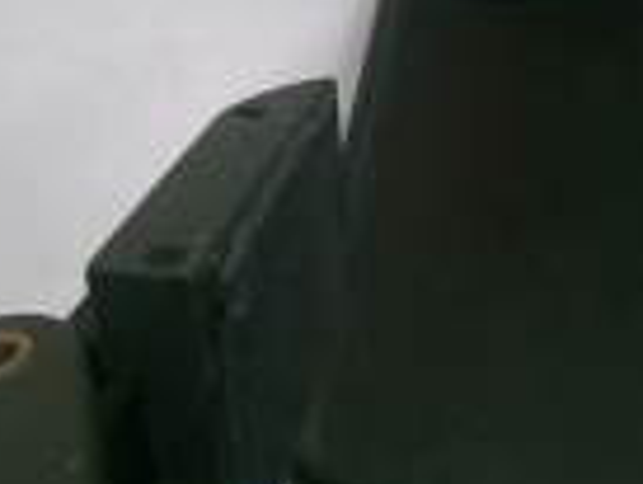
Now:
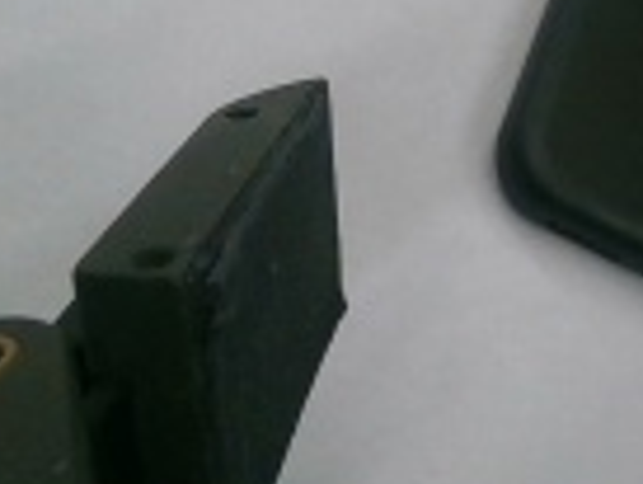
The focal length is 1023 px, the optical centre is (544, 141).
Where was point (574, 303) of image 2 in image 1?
out of view
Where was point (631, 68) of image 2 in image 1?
[414, 309]
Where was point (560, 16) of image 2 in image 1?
hidden
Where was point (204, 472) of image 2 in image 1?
on the gripper
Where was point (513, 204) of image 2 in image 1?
out of view
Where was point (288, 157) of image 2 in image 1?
on the gripper
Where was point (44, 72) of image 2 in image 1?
out of view
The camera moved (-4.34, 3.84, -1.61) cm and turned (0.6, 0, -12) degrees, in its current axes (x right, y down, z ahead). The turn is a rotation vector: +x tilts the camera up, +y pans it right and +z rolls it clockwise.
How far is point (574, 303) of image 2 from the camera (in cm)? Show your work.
Same point in image 1: out of view, so can't triangulate
Depth by eye ≈ 17.6 cm
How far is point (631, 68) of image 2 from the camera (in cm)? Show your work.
Same point in image 1: (414, 309)
Lens distortion: small
Without the rotation = (414, 309) rotated by (-0.6, 0, 12) degrees = (381, 289)
Shift in x = 381 - 631 = -250 px
Pixels from centre = 381 - 544 = -163 px
Depth = (focal length · move right - pixels from centre · move ahead) / shift = (1023 · (-4.34) - (-163) · (-1.61)) / (-250) = (-4439.82 - 262.43) / (-250) = -4702.25 / (-250) = 18.8 cm
